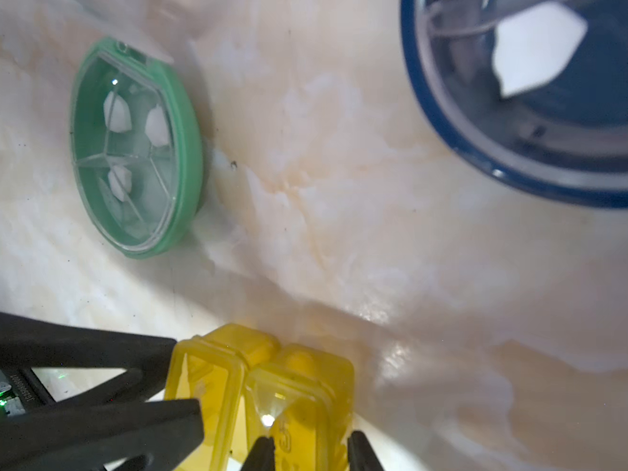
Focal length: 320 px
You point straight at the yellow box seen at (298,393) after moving 0.005 m left and 0.019 m up.
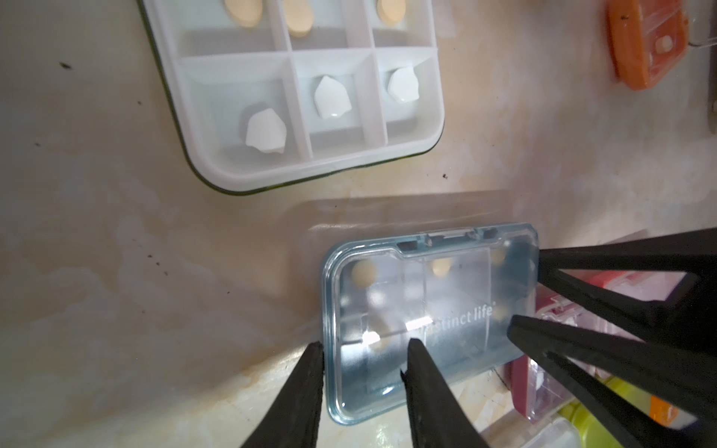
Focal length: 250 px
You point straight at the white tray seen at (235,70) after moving 0.037 m left and 0.091 m up.
